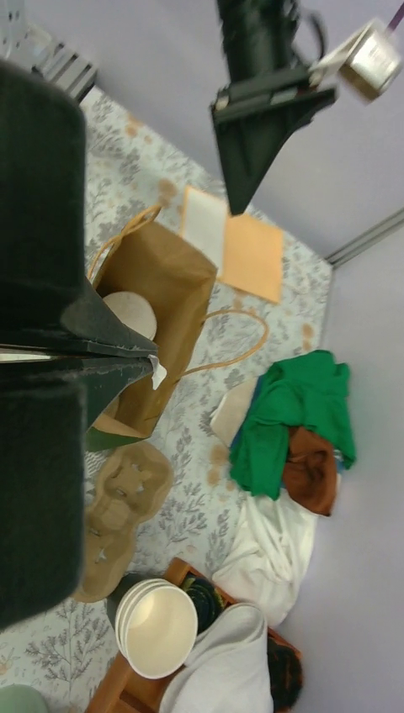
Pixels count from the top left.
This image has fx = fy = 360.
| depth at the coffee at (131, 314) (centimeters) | 51 |
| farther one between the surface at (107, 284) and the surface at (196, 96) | surface at (196, 96) |
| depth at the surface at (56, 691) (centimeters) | 46 |
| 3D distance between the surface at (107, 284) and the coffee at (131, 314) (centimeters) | 5 |
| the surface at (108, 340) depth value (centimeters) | 9 |
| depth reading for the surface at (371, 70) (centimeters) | 29 |
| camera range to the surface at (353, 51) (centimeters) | 28 |
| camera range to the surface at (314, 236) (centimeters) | 97 |
